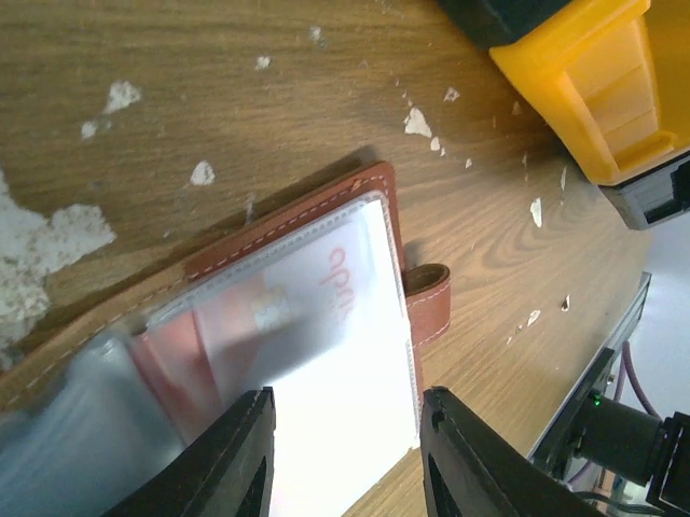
Q1. Along the viewing direction, how far away is the red credit card at pixel (199, 361)?
A1. 81 millimeters

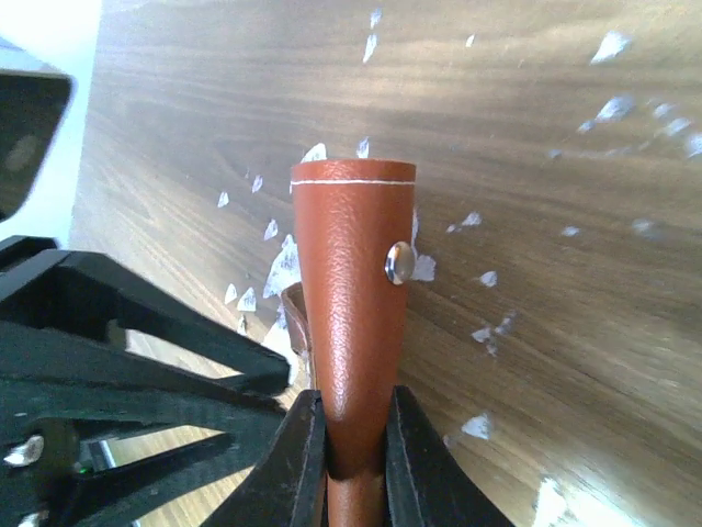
Q2. Along the viewing direction, how far away is the card holder at pixel (353, 286)?
A2. 66 millimeters

